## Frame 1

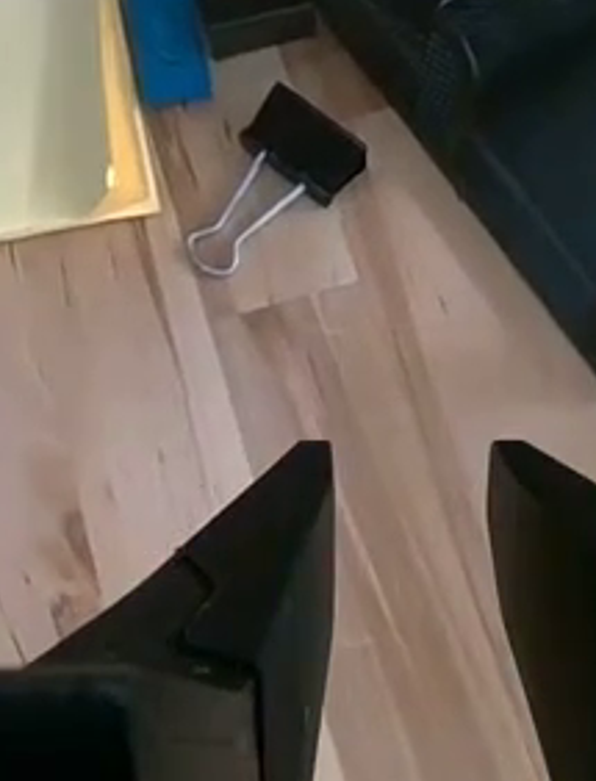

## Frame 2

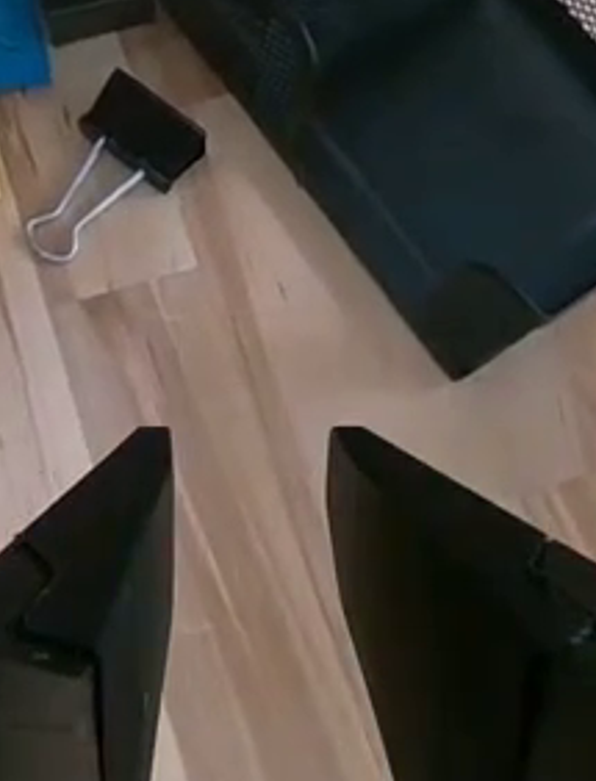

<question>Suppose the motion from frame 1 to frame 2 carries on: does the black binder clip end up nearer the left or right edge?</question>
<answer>left</answer>
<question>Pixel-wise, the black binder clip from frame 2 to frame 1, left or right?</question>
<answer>right</answer>
